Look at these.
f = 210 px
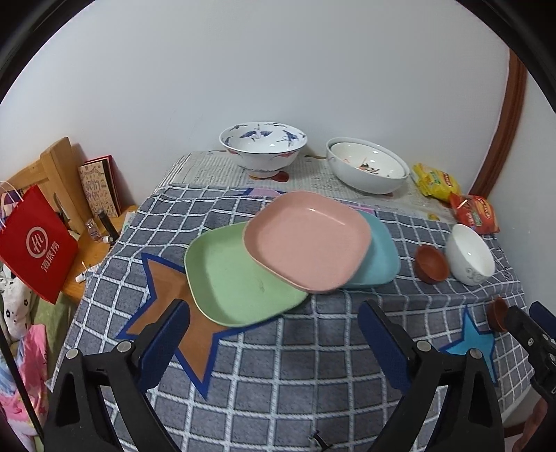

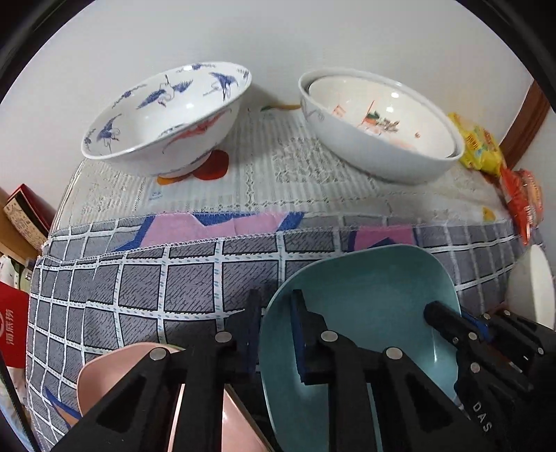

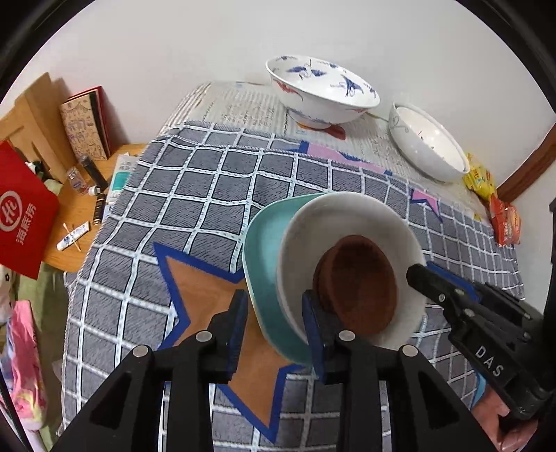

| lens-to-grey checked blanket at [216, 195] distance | 0.207 meters |
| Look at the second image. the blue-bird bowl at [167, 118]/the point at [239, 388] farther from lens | the blue-bird bowl at [167, 118] |
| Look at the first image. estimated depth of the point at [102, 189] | 0.517 meters |
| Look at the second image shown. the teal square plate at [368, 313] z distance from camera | 0.129 meters |
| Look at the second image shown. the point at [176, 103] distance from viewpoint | 0.210 meters |
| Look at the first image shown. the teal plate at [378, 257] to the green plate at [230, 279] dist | 0.218 meters |
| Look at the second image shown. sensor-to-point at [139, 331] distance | 0.120 meters |
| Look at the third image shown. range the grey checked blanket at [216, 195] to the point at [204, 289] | 0.096 meters |
